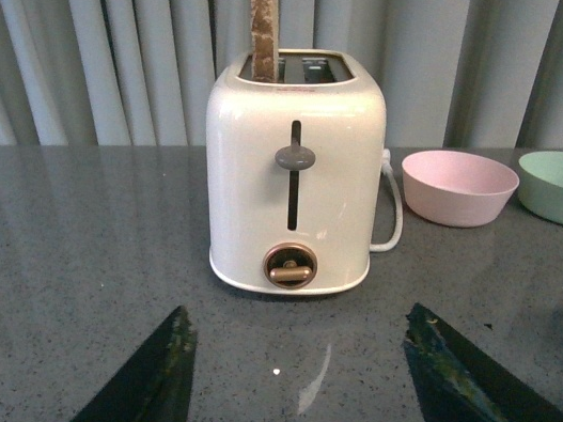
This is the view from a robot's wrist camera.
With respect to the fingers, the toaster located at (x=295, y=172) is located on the right.
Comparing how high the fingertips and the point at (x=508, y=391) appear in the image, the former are higher.
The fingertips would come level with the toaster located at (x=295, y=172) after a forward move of 17cm.
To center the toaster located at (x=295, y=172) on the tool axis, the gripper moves 2cm to the right and 4cm down.
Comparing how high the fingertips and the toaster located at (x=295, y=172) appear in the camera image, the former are lower.
